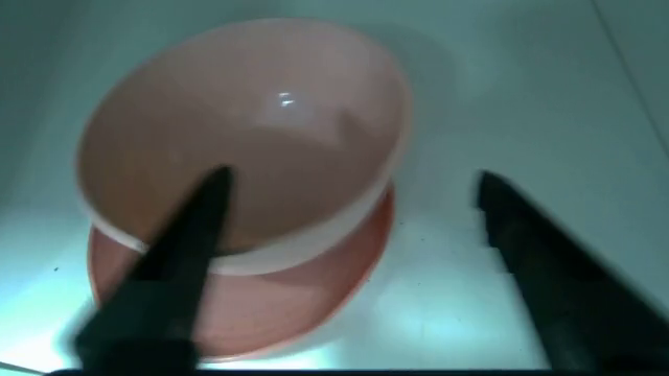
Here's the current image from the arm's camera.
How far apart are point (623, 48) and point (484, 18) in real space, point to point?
3.6 inches

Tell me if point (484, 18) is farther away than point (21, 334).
yes

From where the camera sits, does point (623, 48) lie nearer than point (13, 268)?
no

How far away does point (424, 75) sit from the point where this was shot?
9.1 inches

